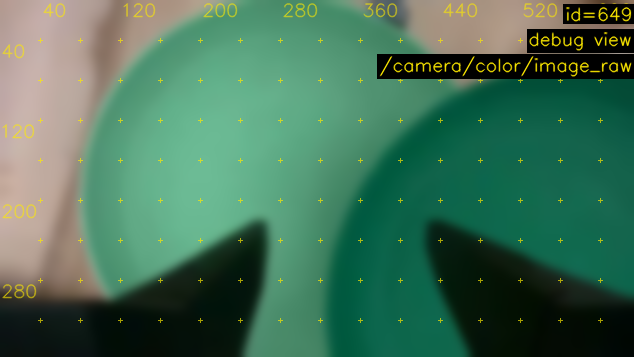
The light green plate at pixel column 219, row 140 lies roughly 14.9 cm from the fingertips.
